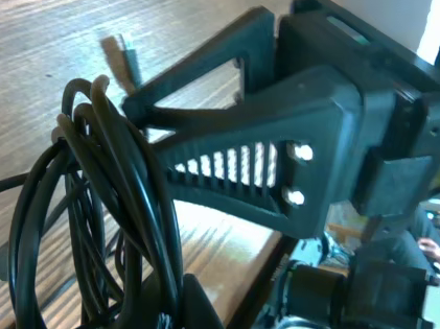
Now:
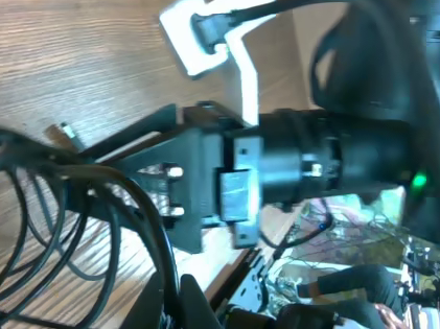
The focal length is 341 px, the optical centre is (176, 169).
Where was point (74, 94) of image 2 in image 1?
[104, 31]
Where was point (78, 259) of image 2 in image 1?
hidden
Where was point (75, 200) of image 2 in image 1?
moved
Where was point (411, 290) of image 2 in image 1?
out of view
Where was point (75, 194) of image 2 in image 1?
moved
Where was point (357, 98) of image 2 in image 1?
moved
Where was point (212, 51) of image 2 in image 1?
out of view
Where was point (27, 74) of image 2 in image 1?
[43, 8]
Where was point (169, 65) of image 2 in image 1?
out of view
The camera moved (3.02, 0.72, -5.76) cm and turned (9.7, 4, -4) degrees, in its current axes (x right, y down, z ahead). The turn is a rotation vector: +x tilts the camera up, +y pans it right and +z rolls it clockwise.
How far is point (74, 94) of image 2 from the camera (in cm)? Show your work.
Match in image 1: (104, 31)
Lens distortion: small
With the camera's turn undone = (104, 31) rotated by (-9.7, -4, 4) degrees = (91, 88)
Parallax in x = 91 - 74 = 17 px
Pixels from centre = 91 - 176 = -85 px
Depth = (focal length × move right - pixels from centre × move ahead) / parallax = (341 × 3.02 - (-85) × (-5.76)) / 17 = (1029.82 - 489.6) / 17 = 540.22 / 17 = 31.8 cm
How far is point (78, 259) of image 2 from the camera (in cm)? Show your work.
Match in image 1: hidden, so can't triangulate
Depth ≈ 31.8 cm
